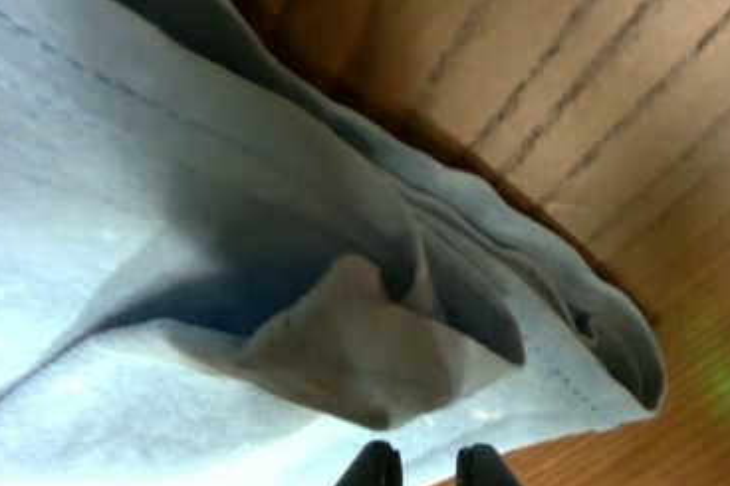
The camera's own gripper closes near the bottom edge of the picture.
Is the gripper to the left of the corner fabric at pixel (151,284) in the image?
no

How far away does the corner fabric at pixel (151,284) sit from the point where this was shot? In cm, please.
About 11 centimetres from the camera.

